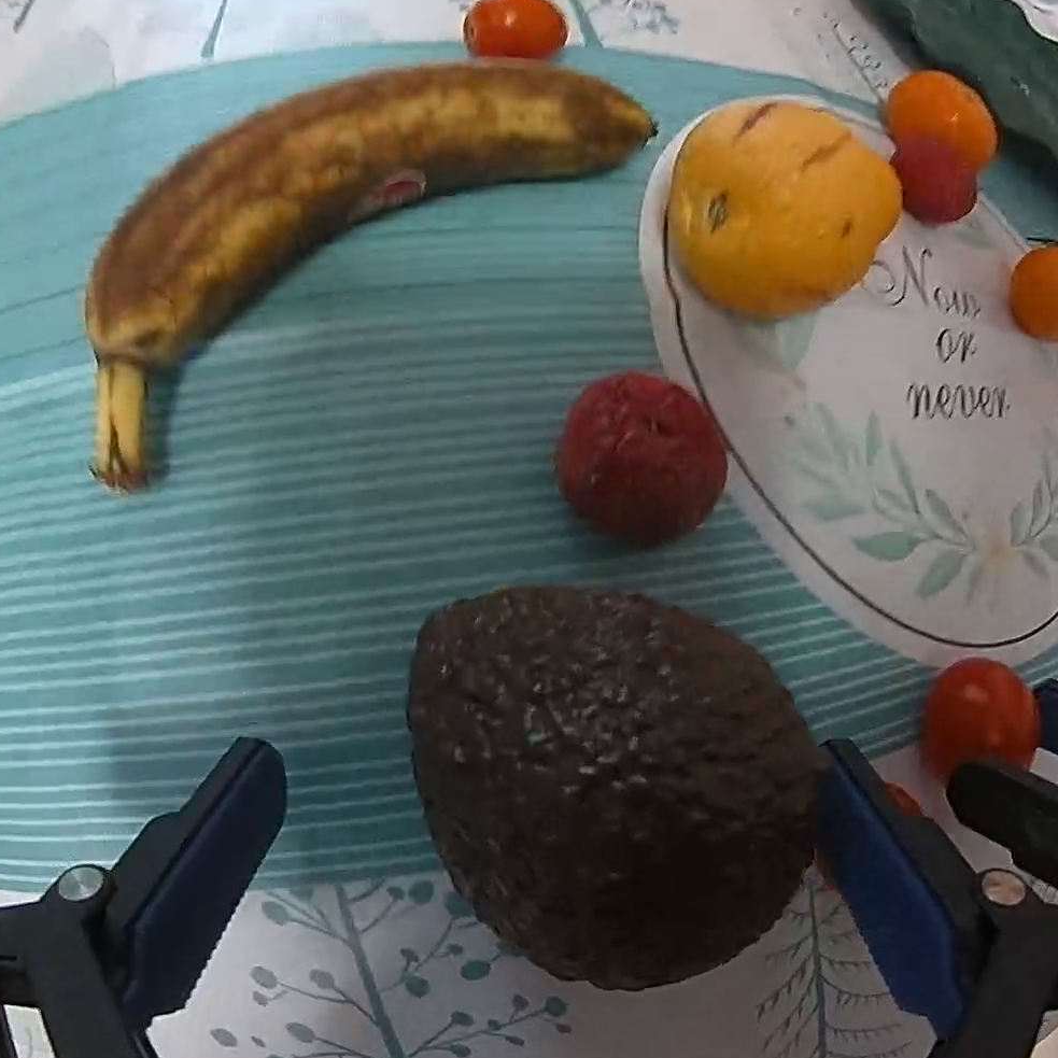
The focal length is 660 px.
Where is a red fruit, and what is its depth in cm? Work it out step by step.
Position in the image: (637, 459)
Edges: (564, 422), (718, 499)
Apparent size = √((718 − 564)² + (499 − 422)²) = 172 px
Actual size ≈ 3.3 cm
Depth = focal length × actual size / apparent size = 660 × 3.3 / 172 = 12.7 cm
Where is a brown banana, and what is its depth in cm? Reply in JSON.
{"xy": [325, 191], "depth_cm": 11.8}
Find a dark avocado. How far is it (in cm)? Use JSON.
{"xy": [605, 791], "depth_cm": 8.1}
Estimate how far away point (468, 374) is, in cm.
14.2
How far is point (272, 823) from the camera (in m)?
0.105
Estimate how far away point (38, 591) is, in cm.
11.5
